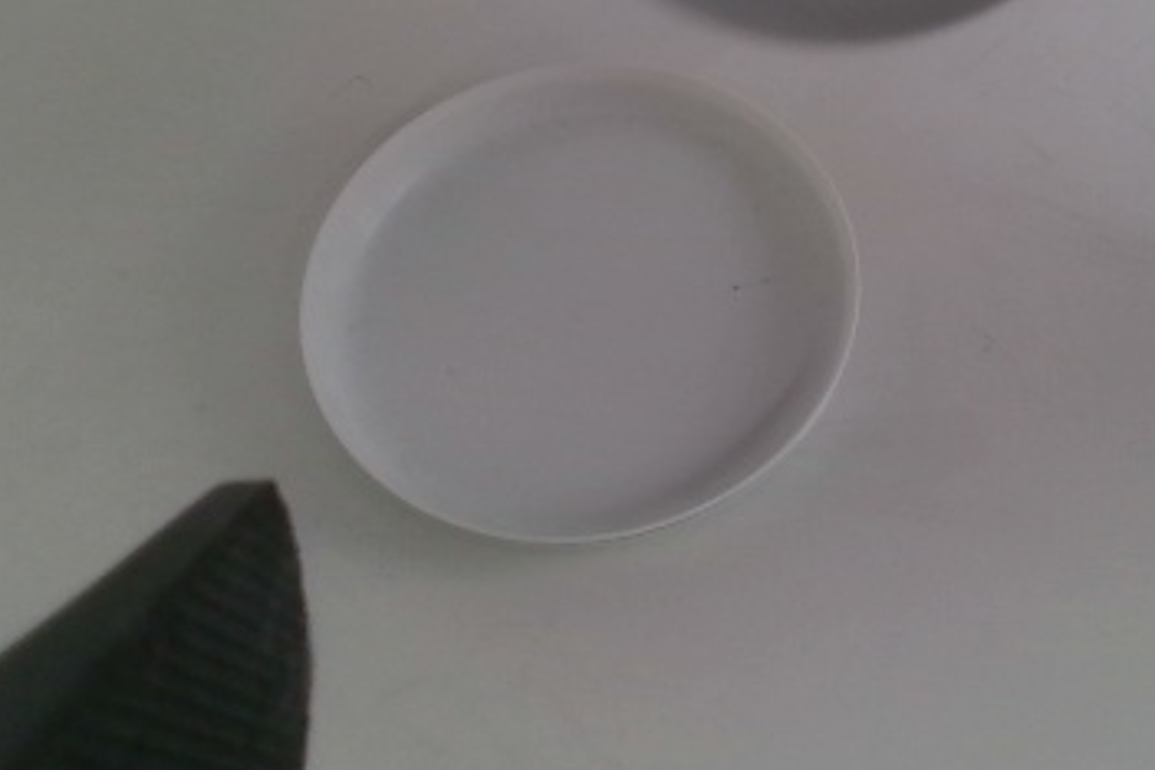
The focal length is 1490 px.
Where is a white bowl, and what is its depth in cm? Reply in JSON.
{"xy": [580, 301], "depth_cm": 52.1}
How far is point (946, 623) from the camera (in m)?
0.452
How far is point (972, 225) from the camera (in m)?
0.541
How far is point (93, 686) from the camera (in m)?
0.085
